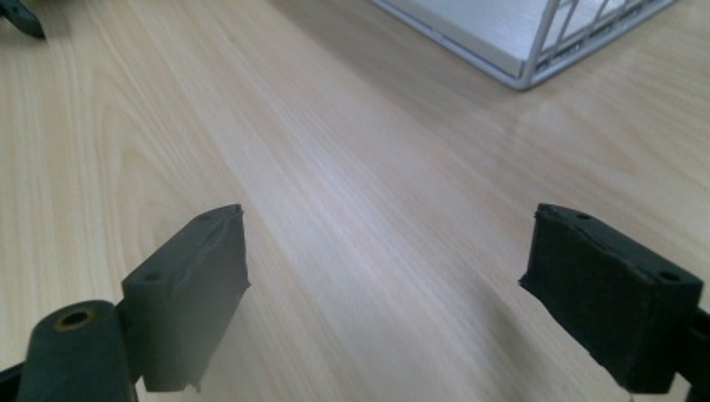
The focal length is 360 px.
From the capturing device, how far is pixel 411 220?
139mm

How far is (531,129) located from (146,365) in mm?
162

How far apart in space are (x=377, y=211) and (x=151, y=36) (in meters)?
0.204

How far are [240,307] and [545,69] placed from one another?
17.3 centimetres

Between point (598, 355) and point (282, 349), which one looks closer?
point (598, 355)

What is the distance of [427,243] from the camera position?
0.132 meters

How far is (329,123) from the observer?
0.174 m

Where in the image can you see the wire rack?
[536, 57]

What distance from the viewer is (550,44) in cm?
17.4

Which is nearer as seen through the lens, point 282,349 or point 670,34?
point 282,349

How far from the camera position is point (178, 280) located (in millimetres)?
66

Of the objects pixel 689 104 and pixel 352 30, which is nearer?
pixel 689 104

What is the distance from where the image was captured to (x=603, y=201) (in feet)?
0.448

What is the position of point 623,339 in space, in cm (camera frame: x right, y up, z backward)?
(5.1, -2.6, -6.8)

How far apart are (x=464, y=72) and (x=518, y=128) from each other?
0.150 ft

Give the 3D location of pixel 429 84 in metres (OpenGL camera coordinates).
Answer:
(0.039, 0.060, -0.185)

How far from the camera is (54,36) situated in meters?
0.244

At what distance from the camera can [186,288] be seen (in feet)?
0.224
